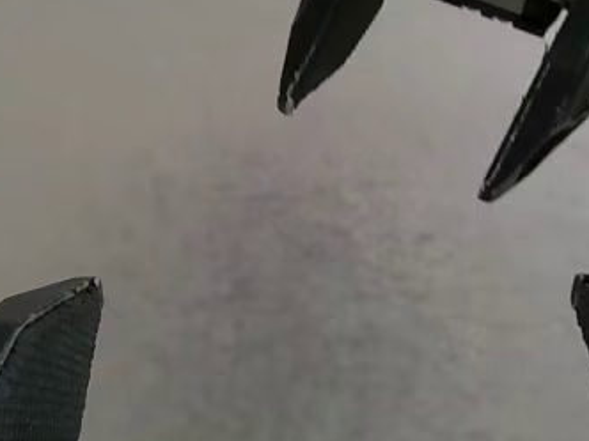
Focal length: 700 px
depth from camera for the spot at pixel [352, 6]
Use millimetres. 211 millimetres
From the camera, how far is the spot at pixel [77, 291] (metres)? 0.093 metres
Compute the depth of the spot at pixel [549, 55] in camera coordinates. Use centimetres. 17.2 centimetres
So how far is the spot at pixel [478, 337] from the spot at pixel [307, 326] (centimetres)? 7.2 centimetres
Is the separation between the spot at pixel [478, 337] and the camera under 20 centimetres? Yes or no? no
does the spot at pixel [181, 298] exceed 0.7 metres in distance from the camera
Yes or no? no
